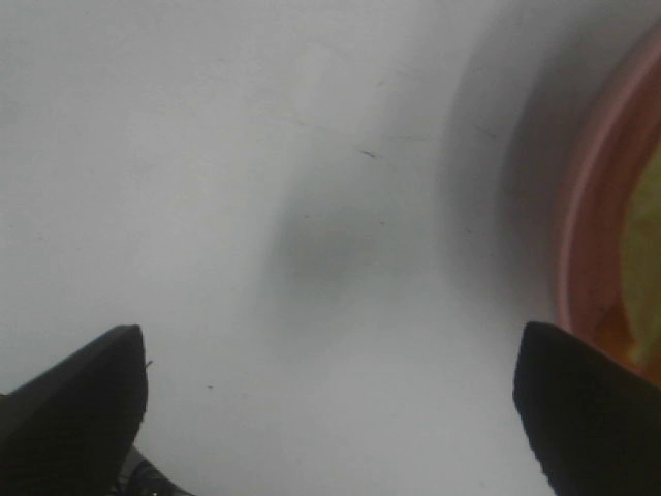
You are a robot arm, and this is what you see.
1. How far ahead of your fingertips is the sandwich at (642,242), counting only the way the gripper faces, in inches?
2.3 inches
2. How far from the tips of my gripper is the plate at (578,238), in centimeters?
11.3 centimeters
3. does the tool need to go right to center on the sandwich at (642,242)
Yes
